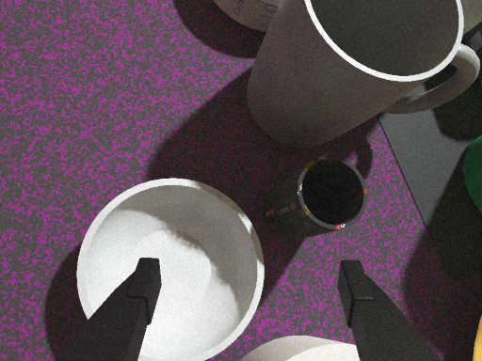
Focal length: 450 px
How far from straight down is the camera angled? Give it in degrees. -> 21
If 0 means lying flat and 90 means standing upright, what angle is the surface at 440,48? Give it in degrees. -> 90
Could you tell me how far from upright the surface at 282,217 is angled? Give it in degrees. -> 2
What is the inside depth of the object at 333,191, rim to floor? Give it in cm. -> 5
